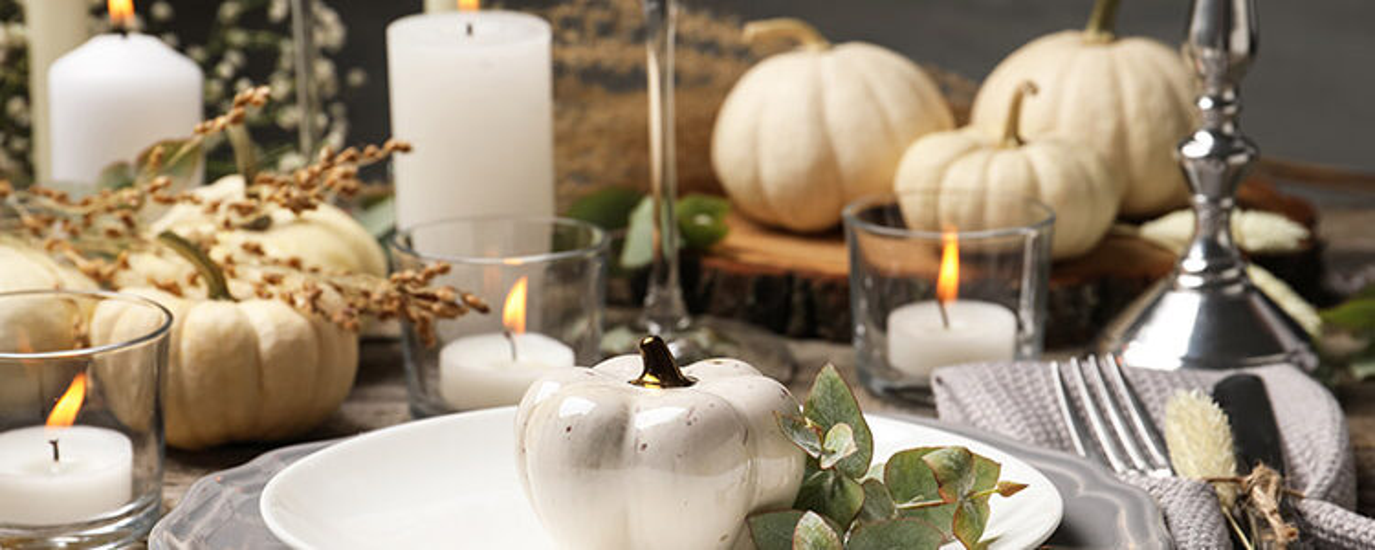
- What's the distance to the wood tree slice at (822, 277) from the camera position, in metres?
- 0.888 metres
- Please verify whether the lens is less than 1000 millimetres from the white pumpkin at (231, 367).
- Yes
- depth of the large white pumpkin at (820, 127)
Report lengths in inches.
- 37.4 inches
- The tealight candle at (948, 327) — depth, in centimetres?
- 79.4 centimetres
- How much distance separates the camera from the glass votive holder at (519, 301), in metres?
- 0.751 metres
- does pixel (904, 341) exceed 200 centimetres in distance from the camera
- No
